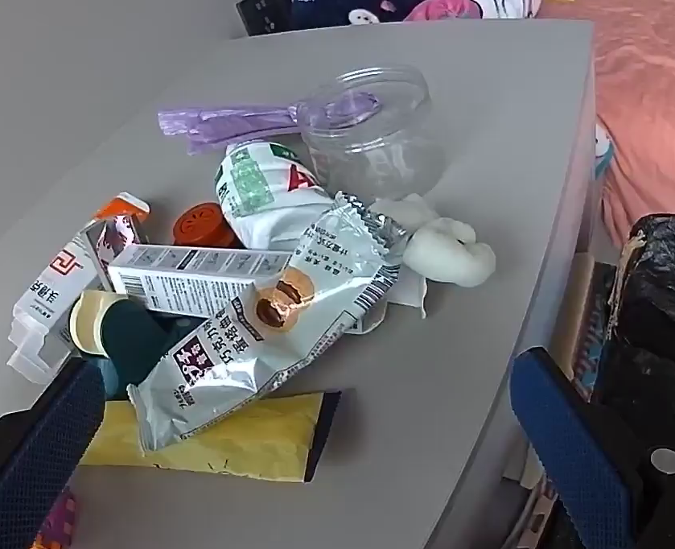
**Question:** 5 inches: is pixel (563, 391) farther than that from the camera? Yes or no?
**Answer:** No

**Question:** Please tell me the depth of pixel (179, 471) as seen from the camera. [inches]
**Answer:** It's about 8.5 inches away.

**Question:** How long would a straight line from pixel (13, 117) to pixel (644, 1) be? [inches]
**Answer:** Approximately 54.4 inches.

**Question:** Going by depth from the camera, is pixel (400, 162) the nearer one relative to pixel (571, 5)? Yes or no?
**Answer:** Yes

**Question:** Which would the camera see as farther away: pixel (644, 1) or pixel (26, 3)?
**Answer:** The more distant is pixel (644, 1).

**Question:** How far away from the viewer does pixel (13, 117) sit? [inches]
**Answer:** Maybe 16.7 inches.

